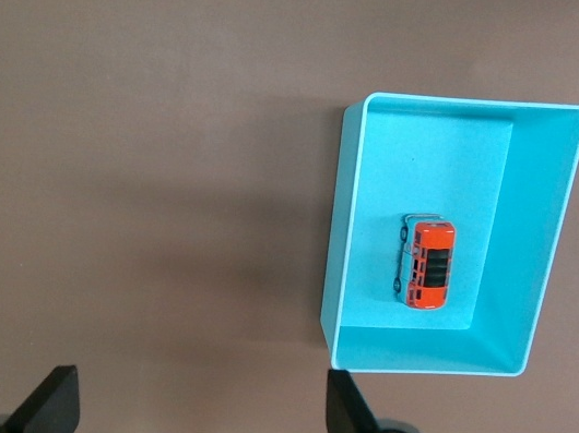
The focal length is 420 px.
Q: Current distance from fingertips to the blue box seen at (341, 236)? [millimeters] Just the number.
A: 351
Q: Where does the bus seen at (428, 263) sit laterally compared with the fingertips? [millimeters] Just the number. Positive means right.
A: +253
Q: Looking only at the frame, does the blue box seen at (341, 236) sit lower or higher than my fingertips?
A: higher
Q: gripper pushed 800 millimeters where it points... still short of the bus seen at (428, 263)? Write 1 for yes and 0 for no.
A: 0
